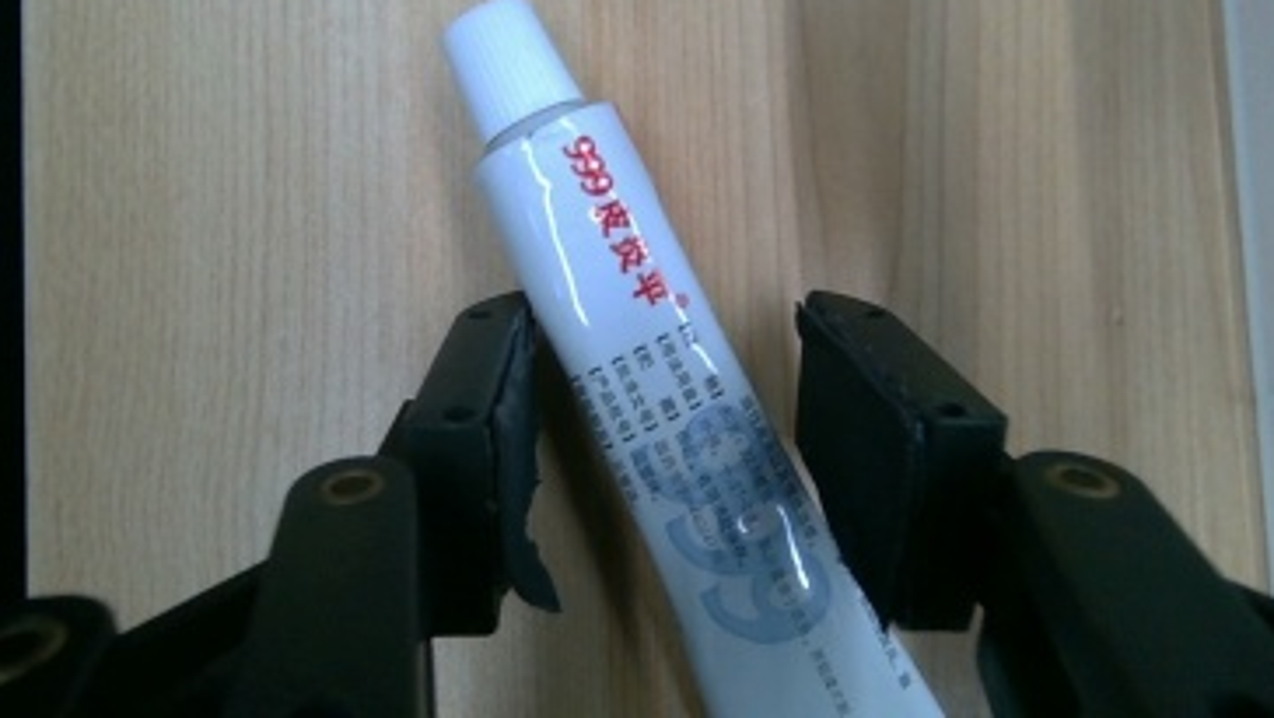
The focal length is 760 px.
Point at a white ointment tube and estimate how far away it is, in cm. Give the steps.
Location: (645, 387)
Opposite edges: (589, 427), (730, 350)
Size in the image = √((730 - 589)² + (427 - 350)²) = 161 px
Actual size ≈ 2.0 cm
Depth = focal length · actual size / size in the image = 760 · 2.0 / 161 = 9.4 cm
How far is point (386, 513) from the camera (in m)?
0.06
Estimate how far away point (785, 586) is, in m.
0.09
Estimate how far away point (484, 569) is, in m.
0.07
